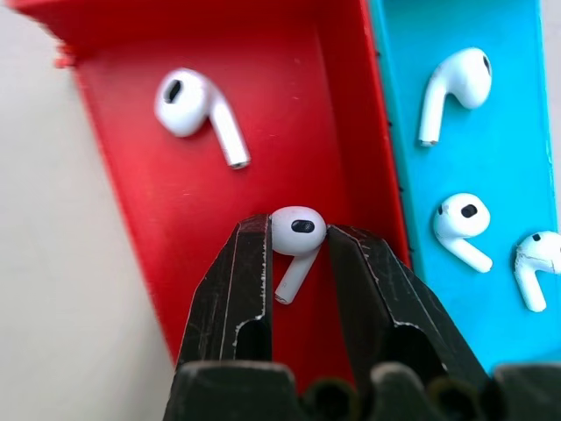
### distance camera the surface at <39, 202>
10.1 cm.

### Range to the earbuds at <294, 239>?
9.5 cm.

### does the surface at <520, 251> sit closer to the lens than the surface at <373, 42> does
No.

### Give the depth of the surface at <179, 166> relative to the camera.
10.2 cm.

